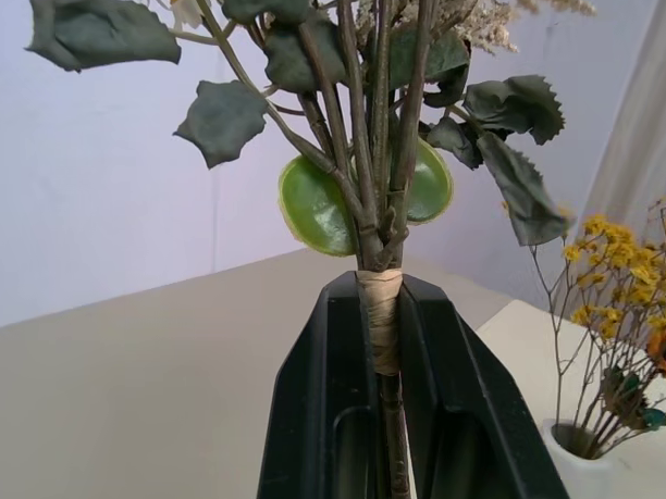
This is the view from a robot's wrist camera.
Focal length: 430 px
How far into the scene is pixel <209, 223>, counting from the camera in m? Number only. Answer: 0.693
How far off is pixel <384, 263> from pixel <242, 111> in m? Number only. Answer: 0.048
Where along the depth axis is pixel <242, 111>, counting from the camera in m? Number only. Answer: 0.099
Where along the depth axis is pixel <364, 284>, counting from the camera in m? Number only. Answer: 0.096
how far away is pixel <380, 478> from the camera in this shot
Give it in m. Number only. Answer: 0.088
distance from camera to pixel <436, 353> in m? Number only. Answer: 0.070
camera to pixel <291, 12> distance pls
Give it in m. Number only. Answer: 0.091
